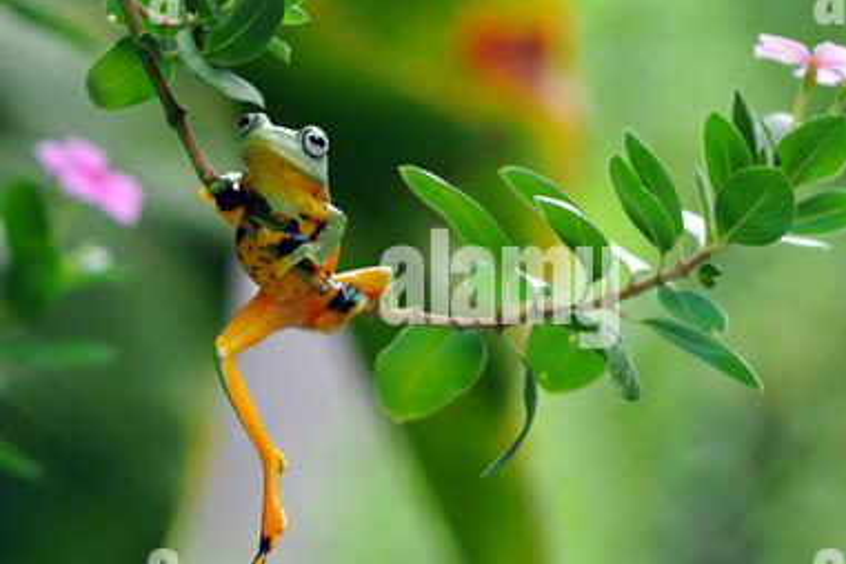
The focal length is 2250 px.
Which is the closer of the two, the green leaf at (707,351) or the tree frog?
A. the green leaf
B. the tree frog
B. the tree frog
What's the camera's distance to the pink flower at (816,58)?
A. 50.5 in
B. 24.4 in
C. 11.8 in
B. 24.4 in
What size is the green leaf at (707,351) along its longest edge?
A. 2.3 in
B. 1.5 in
C. 1.0 in
D. 3.5 in
B. 1.5 in
